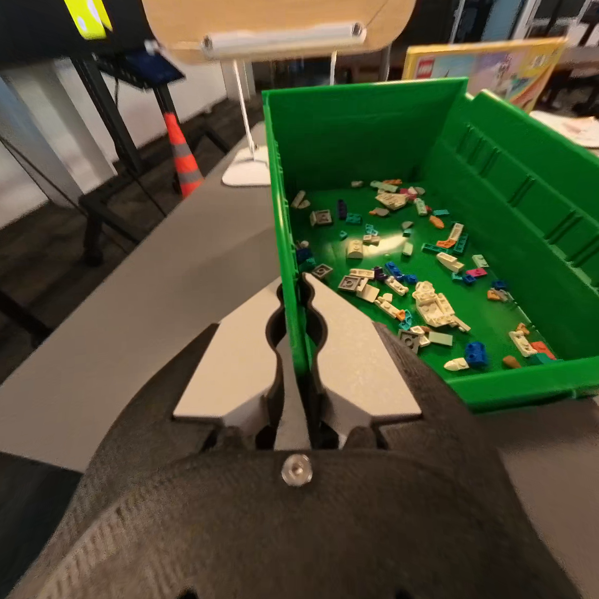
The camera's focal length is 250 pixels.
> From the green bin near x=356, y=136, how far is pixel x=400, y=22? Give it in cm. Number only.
18.9
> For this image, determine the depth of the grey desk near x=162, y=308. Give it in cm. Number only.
25.0
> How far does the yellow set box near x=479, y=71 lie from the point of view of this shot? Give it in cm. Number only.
35.0
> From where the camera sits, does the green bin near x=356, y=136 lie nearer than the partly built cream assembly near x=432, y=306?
no
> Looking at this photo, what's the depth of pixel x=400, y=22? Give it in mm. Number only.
327
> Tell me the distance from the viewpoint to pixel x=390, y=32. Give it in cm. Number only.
33.3
